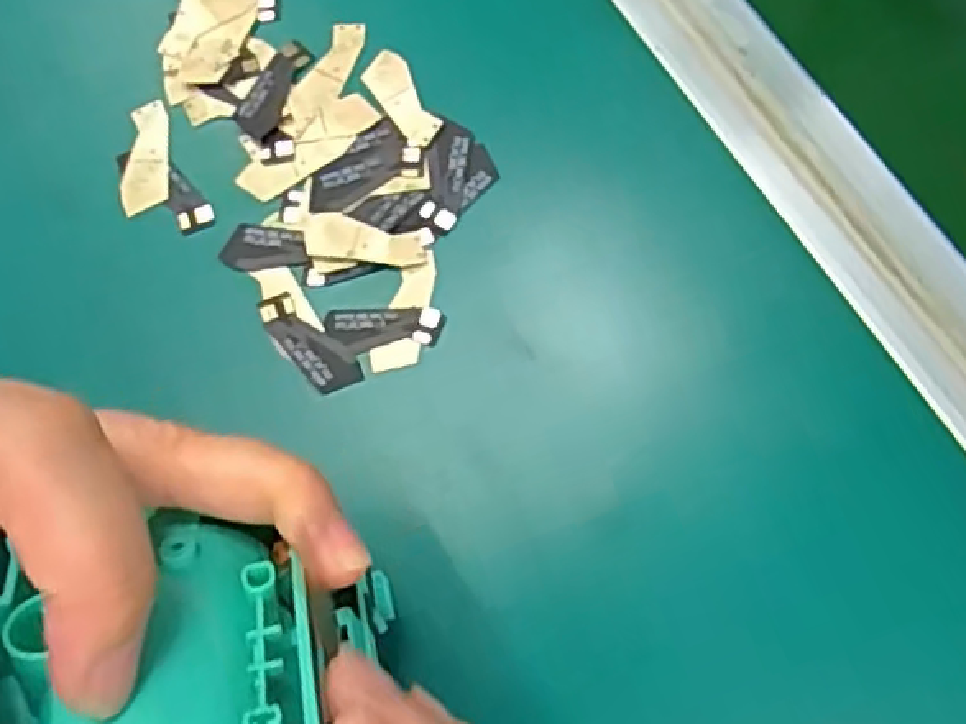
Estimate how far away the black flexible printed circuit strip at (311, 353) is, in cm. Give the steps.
Edge pixels: (263, 303), (348, 388)
True size ~ 3.5 cm
Size in pixels = sqrt((348 - 263)**2 + (388 - 303)**2) = 120 px
Focal length ~ 920 px
Depth = focal length * true size / size in pixels = 920 * 3.5 / 120 = 26.8 cm
